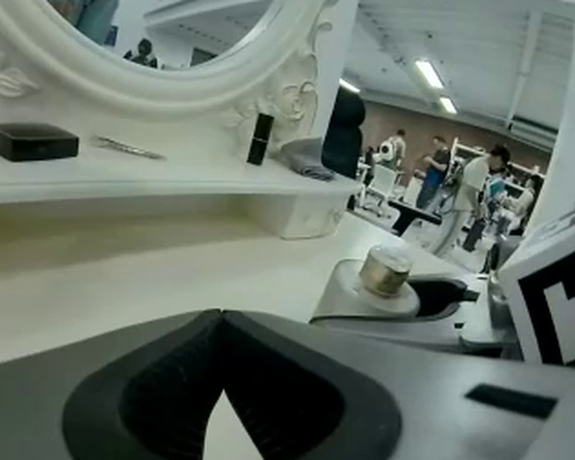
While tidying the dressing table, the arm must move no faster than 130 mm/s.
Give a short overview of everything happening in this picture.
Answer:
A dark gripper reaches over a pale tabletop with a raised shelf holding a few small items beneath an ornate framed mirror. Near the right, a small object with a metallic-looking top sits by a grey and black device. In the background, several people stand in a large room with bright ceiling lights.
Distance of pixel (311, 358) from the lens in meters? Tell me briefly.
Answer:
Roughly 0.080 meters from the viewpoint.
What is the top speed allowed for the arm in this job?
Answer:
The arm may move at no more than 130 mm/s.
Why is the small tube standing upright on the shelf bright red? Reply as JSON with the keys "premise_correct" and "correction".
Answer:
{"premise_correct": false, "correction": "The upright tube on the shelf is mostly black, not bright red."}
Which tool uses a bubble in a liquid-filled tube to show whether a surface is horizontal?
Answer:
A spirit level uses a bubble in liquid to show whether a surface is horizontal.
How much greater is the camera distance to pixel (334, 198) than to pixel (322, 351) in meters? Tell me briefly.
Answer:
Depth difference is 0.350 meters.
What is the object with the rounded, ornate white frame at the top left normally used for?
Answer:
Looking at your reflection
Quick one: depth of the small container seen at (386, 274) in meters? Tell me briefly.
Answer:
Close to 0.188 meters.
